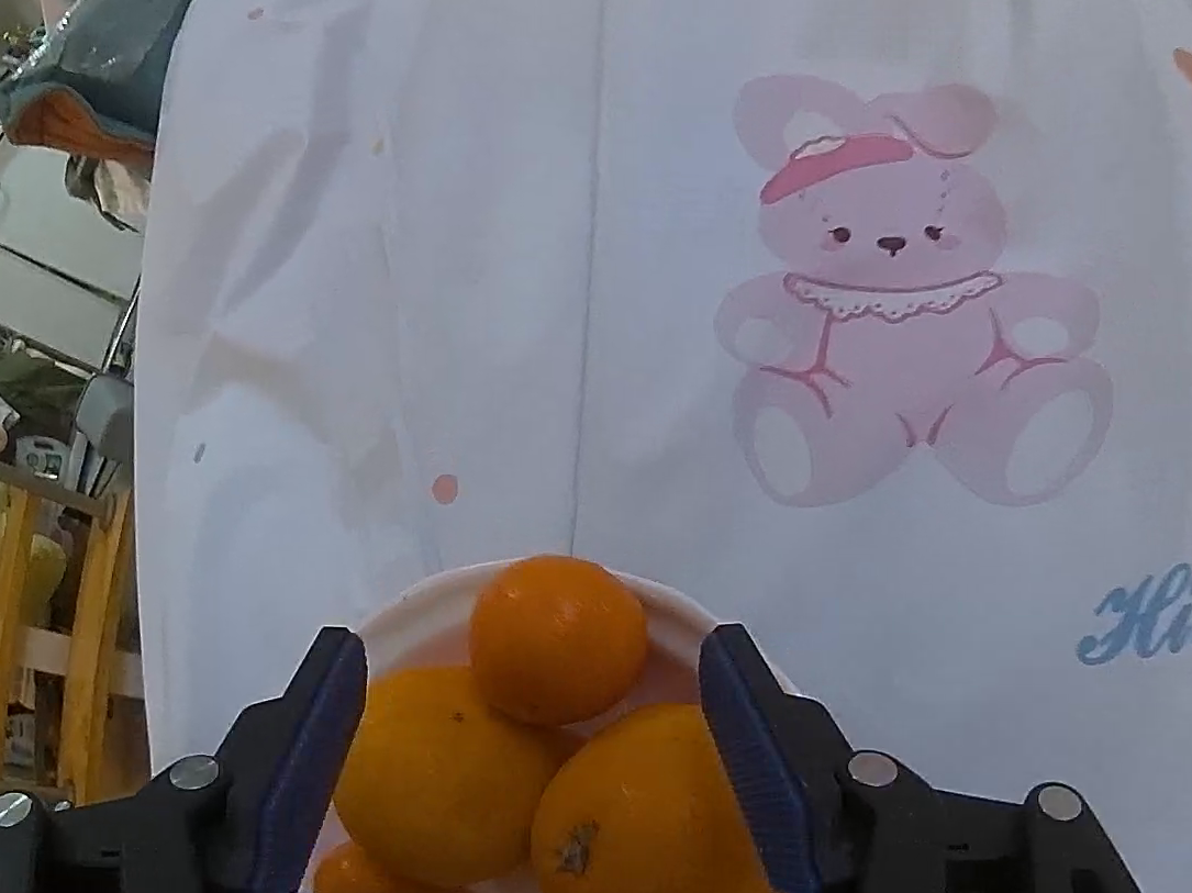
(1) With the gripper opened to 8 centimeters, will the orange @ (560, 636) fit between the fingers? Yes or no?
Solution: Yes
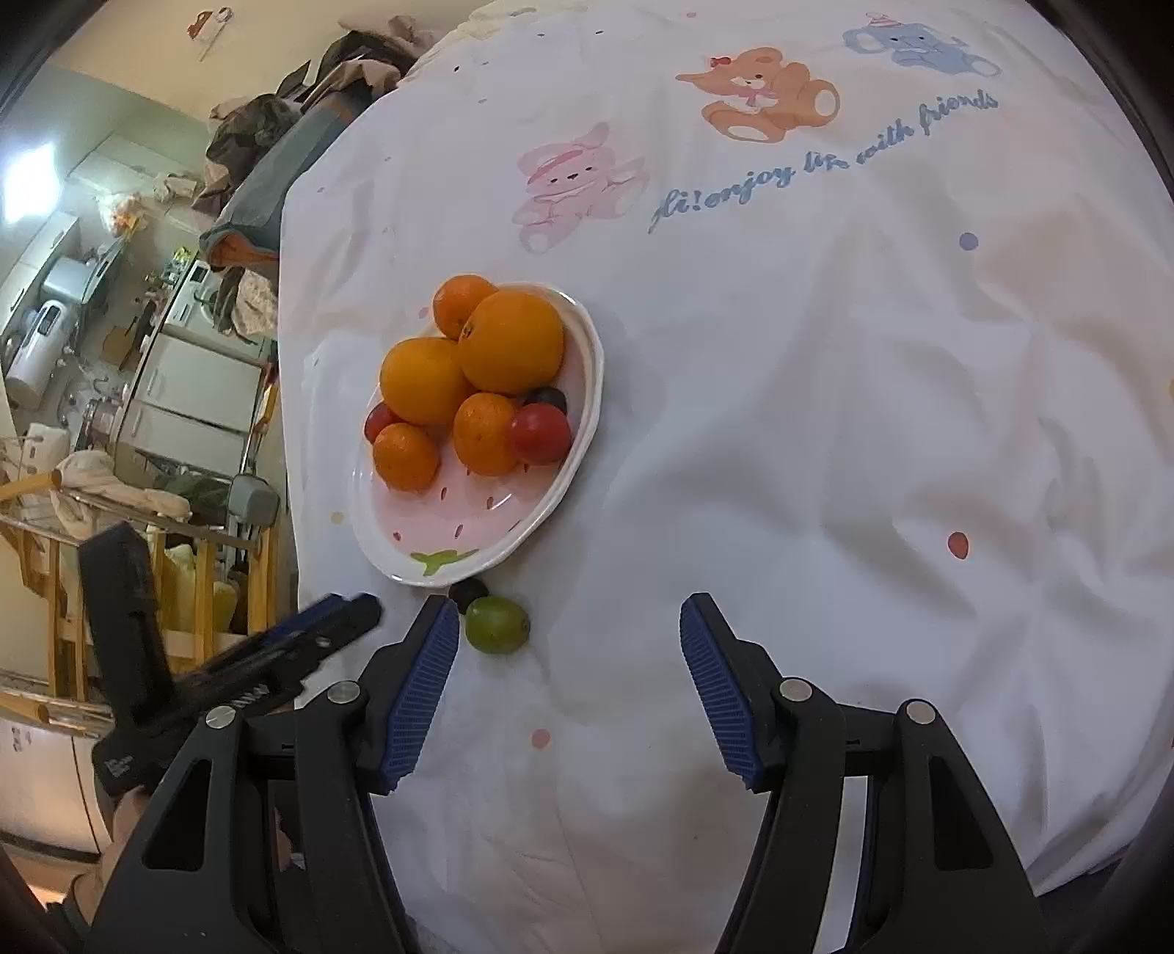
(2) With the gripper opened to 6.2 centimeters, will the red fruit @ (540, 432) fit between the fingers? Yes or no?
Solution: Yes
